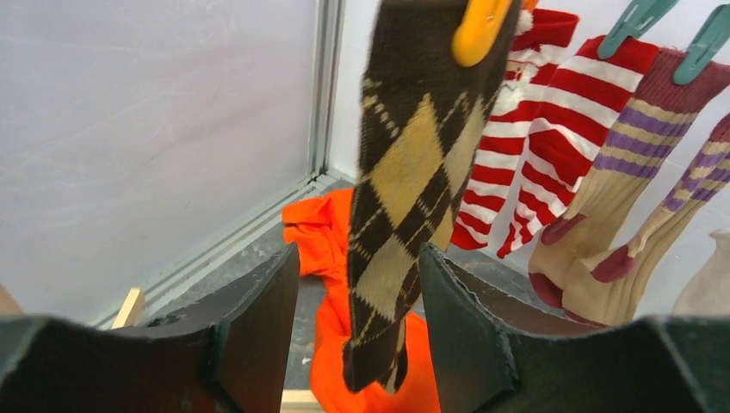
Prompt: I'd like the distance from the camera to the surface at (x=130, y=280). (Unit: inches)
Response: 19.7 in

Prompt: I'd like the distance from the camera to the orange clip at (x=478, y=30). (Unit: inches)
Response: 4.4 in

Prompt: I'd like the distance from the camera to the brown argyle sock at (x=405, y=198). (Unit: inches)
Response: 5.7 in

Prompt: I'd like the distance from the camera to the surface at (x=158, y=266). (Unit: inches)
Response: 20.4 in

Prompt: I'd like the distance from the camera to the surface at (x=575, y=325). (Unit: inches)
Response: 2.6 in

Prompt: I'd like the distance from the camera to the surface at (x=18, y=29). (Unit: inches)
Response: 11.8 in

